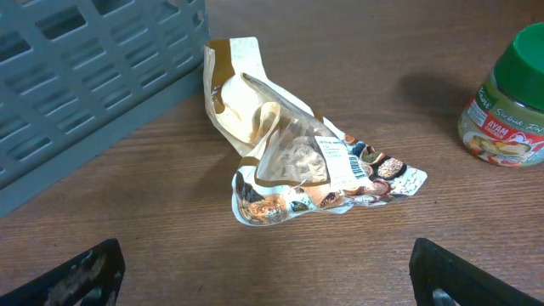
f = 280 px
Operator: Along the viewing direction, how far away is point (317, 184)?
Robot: 170 mm
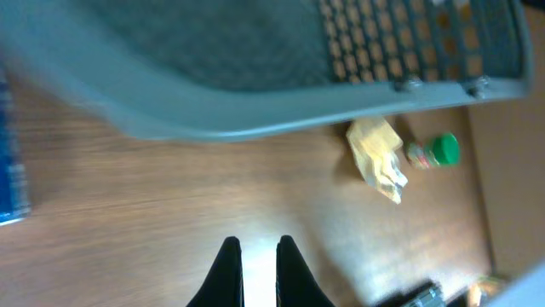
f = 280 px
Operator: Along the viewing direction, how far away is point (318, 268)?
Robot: 451 mm
